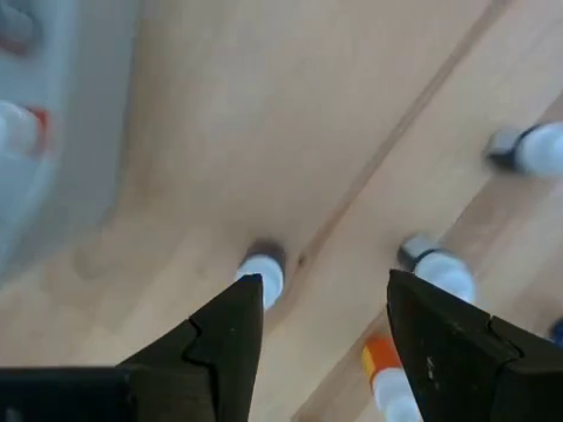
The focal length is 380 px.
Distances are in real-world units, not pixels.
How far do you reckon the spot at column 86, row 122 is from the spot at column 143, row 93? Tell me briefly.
Somewhere around 4.3 centimeters.
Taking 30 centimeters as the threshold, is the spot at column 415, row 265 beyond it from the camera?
no
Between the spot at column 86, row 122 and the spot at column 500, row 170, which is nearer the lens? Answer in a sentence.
The spot at column 86, row 122 sits closer.
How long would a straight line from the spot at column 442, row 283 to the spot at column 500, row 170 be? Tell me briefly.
Roughly 6.3 centimeters in a straight line.
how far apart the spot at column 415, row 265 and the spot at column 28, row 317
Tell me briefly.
About 17.6 centimeters.
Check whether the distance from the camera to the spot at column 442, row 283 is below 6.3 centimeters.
no
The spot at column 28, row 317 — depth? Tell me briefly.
17.7 centimeters.
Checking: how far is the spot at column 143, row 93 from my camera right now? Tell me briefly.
16.0 centimeters.
